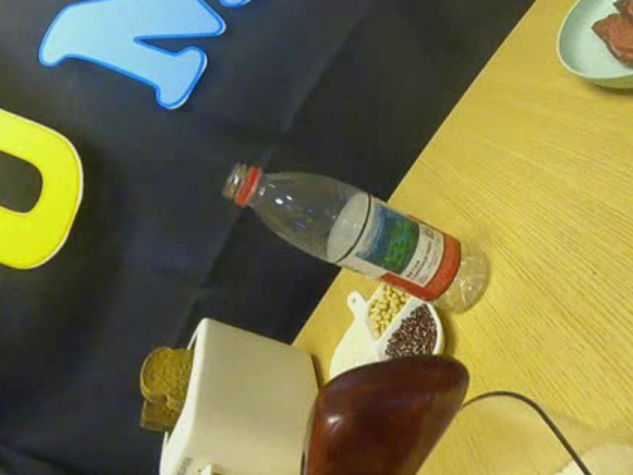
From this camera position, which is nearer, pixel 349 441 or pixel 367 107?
pixel 349 441

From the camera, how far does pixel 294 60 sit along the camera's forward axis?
2.316 feet

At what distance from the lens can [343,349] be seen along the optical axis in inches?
21.37

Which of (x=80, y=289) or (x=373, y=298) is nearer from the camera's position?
(x=373, y=298)

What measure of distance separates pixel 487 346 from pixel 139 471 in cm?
100.0

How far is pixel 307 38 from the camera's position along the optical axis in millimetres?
689

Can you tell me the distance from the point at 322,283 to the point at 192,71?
1.569 ft

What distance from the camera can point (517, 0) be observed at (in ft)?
2.073

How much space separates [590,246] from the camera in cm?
29.8

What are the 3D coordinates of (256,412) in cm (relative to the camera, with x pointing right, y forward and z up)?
(-6.3, 45.9, -19.8)

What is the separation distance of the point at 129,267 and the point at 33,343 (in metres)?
0.292

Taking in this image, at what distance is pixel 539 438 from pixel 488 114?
0.416 meters

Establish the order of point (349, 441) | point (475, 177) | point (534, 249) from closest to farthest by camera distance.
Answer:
point (349, 441)
point (534, 249)
point (475, 177)

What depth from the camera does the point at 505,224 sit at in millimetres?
405

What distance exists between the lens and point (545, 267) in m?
0.332

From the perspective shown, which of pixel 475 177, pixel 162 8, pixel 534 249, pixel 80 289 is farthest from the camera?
pixel 80 289

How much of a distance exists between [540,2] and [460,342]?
521mm

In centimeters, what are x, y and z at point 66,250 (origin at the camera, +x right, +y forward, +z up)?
(-45.8, 80.9, -0.9)

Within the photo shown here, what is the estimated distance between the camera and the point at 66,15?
65.1cm

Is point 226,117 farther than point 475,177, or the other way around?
point 226,117

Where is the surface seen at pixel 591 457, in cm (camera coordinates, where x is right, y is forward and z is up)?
(13.9, 19.0, -11.9)

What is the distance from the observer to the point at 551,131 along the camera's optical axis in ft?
1.310

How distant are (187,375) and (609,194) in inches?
17.68
